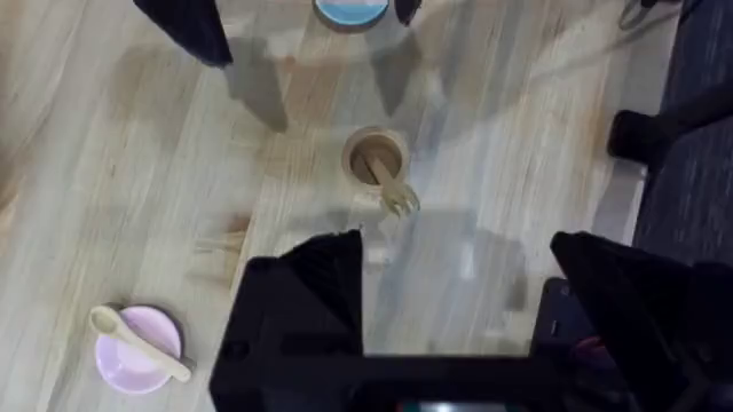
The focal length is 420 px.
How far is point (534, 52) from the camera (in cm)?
41.3
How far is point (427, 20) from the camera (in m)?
0.419
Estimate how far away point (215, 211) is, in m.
0.404
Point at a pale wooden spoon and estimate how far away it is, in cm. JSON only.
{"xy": [108, 324], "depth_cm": 37.9}
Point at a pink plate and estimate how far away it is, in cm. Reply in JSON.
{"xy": [131, 372], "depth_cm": 38.5}
